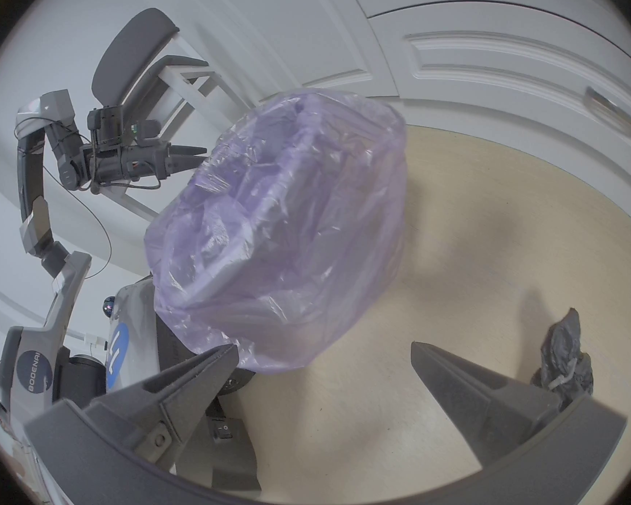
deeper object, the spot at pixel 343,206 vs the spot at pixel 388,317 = the spot at pixel 388,317
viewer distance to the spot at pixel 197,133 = 0.634 meters
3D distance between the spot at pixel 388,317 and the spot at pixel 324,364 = 0.126 meters
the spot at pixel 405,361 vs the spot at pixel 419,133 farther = the spot at pixel 419,133
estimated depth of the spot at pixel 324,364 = 0.273 meters
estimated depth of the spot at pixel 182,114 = 0.534 meters
